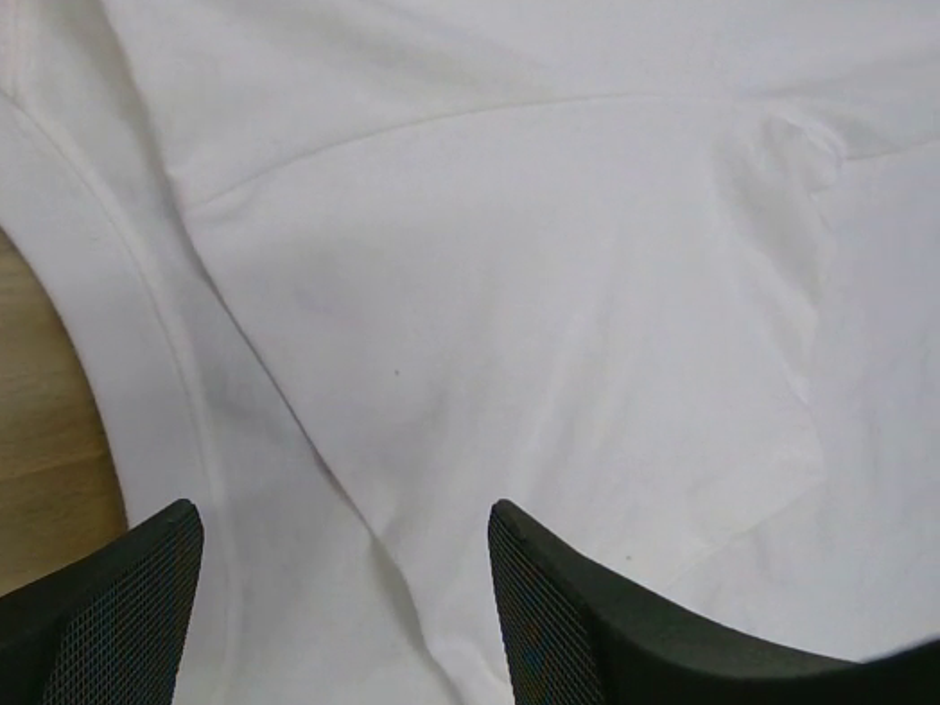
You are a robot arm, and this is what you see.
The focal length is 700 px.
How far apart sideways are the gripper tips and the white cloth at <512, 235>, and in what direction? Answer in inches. 2.1 to the right
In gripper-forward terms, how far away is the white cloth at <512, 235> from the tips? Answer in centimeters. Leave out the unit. 11.6
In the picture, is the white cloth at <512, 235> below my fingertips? no
